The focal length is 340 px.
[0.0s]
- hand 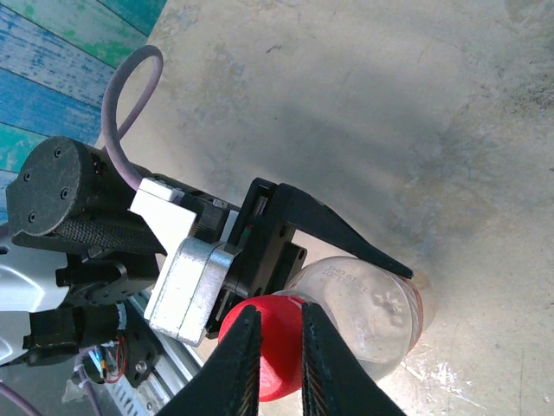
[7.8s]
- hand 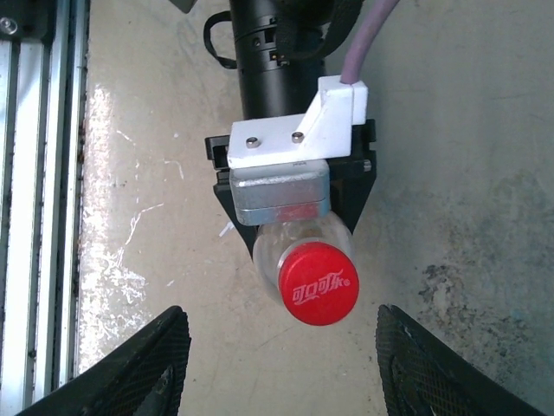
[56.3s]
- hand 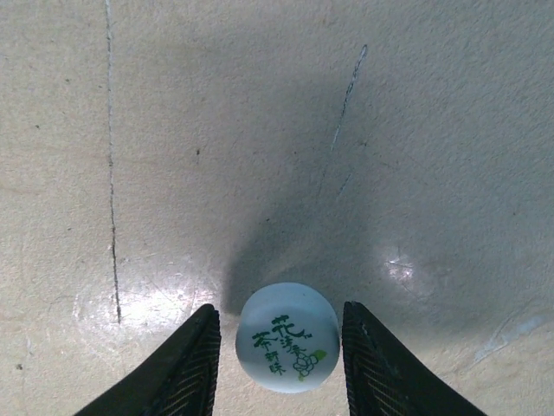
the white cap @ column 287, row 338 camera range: 9.2 centimetres
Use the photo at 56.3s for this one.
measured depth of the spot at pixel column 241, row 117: 9.1 centimetres
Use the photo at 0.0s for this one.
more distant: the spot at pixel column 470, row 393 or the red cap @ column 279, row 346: the spot at pixel column 470, row 393
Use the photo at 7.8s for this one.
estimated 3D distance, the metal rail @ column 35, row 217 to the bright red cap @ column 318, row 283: 33.7 centimetres
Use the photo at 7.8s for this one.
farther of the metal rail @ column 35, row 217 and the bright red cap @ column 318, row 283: the metal rail
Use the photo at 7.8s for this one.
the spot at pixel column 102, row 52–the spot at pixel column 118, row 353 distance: 37.9 centimetres
